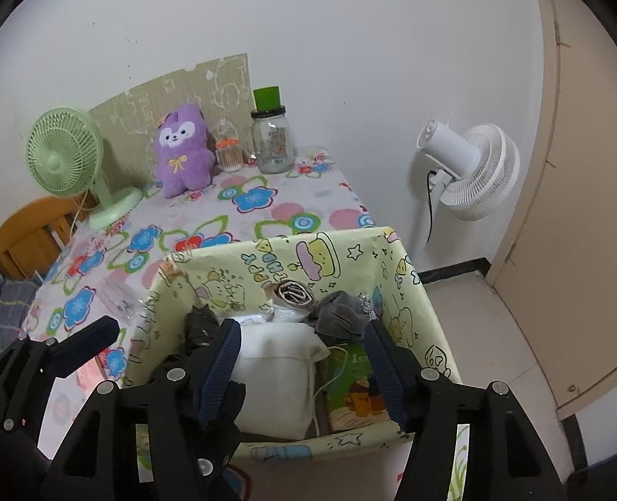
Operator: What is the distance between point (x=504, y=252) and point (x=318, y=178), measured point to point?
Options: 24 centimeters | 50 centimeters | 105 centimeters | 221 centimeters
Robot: 105 centimeters
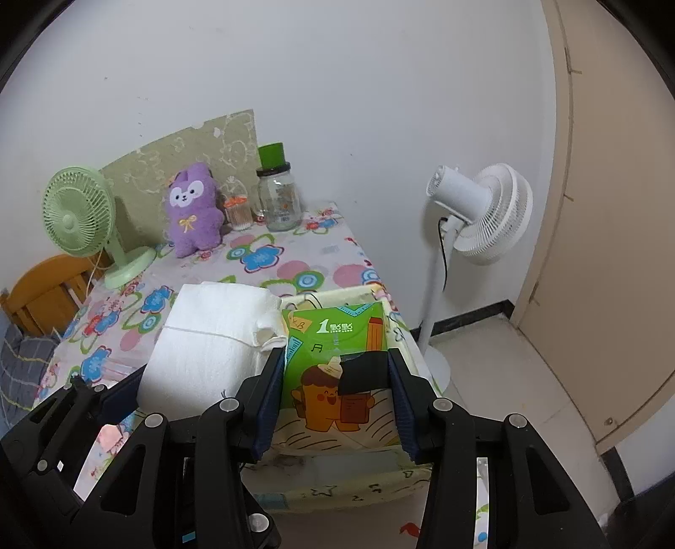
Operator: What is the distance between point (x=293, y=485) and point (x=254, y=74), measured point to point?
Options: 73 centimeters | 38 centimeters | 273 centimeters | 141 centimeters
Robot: 73 centimeters
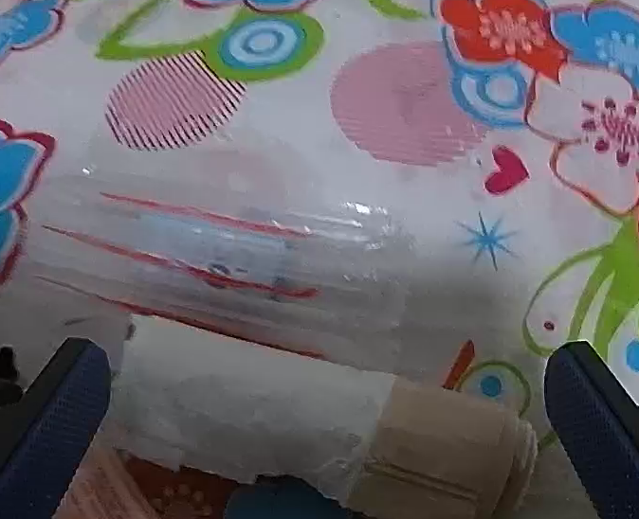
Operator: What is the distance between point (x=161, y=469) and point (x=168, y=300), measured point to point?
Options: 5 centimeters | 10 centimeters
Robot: 5 centimeters
